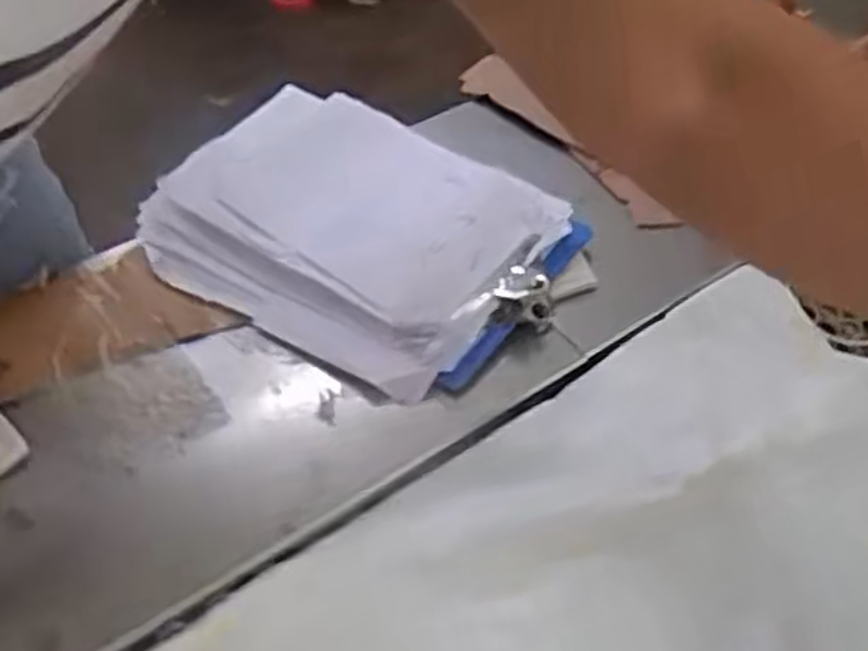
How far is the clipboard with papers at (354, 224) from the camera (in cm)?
55.6
